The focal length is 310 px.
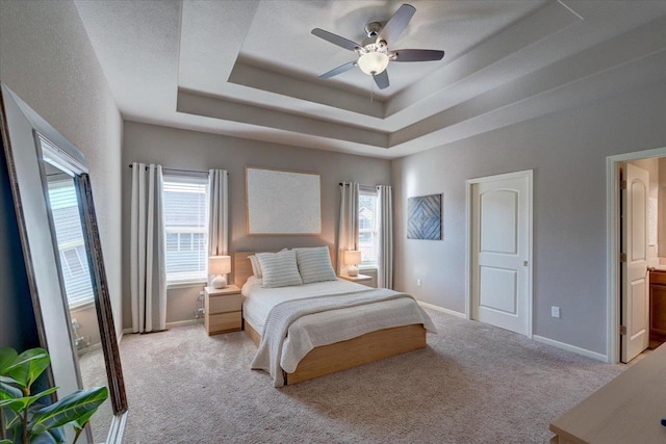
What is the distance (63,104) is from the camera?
5.38 ft

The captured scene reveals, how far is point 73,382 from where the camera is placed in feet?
4.13

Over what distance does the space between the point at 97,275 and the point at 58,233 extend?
579 mm

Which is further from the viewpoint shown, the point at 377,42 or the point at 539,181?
the point at 539,181

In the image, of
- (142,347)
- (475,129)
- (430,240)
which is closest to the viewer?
(142,347)

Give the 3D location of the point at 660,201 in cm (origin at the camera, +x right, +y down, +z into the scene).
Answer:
(399, -25, 373)

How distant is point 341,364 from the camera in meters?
2.79

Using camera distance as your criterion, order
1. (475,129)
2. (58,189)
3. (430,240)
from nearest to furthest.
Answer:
(58,189) → (475,129) → (430,240)

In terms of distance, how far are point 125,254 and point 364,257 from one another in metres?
3.58

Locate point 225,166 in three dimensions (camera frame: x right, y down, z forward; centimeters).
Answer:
(-150, -77, 425)

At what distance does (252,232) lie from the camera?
436 centimetres

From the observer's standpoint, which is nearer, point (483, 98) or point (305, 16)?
point (305, 16)

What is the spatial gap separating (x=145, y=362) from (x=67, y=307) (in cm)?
202

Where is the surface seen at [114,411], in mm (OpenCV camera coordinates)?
(-1351, 1174, 1896)

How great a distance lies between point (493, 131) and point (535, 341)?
2627mm

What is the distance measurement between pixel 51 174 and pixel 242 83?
2245mm

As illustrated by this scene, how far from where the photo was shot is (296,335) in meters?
2.56

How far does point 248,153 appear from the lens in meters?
4.42

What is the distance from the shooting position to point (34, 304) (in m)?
1.03

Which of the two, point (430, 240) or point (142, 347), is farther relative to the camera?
point (430, 240)

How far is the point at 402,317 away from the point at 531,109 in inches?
106

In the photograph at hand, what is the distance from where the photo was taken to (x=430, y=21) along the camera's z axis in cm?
251

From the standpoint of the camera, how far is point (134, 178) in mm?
3639
